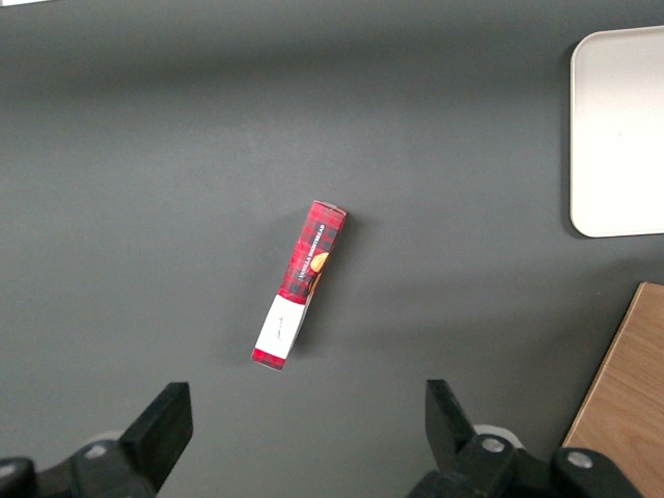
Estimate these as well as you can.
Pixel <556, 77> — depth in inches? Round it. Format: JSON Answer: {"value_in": 21}
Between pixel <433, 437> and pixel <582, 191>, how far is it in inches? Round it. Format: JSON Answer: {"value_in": 21}
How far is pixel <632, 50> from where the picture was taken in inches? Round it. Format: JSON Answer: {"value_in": 20}
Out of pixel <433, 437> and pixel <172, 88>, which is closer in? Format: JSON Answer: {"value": "pixel <433, 437>"}
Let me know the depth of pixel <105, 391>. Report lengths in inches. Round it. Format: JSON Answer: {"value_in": 24}
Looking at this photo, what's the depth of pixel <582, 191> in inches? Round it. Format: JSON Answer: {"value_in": 21}
